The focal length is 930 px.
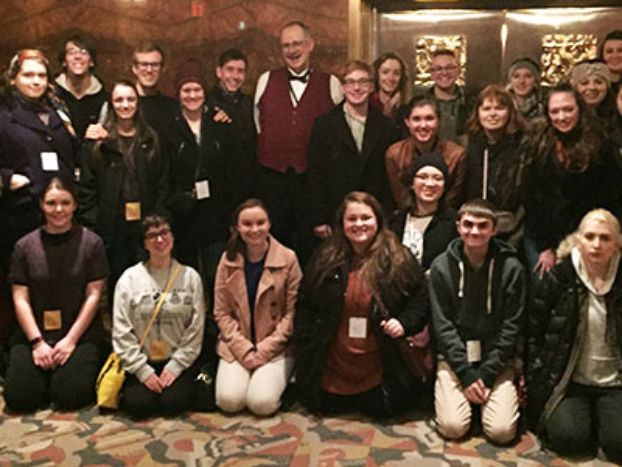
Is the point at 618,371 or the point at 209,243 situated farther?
the point at 209,243

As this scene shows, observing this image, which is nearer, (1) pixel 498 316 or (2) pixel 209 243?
(1) pixel 498 316

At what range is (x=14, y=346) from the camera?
4308mm

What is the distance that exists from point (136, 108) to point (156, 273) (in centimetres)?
87

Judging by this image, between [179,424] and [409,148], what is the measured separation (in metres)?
1.70

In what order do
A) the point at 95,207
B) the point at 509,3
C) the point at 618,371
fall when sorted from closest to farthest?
1. the point at 618,371
2. the point at 95,207
3. the point at 509,3

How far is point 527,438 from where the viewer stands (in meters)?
3.95

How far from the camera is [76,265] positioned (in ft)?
14.1

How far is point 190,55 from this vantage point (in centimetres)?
648

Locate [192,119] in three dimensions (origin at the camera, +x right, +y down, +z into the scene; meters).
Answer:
(-0.62, -0.60, 4.85)

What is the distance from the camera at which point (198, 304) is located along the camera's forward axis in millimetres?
4302

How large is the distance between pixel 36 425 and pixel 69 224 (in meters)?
0.93

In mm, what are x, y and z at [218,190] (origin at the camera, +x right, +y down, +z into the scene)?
(-492, -227, 4924)

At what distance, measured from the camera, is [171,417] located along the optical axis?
164 inches

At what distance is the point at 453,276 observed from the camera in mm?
4061

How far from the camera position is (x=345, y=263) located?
4.18 meters

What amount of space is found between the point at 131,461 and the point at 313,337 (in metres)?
1.01

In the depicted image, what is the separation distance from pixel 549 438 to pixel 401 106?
209 cm

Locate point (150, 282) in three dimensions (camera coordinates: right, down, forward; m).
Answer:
(-0.74, 0.23, 4.27)

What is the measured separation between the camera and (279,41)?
6379 millimetres

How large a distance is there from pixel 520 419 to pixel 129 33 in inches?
155

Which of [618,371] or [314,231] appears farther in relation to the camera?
[314,231]

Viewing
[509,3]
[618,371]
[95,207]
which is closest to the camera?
[618,371]
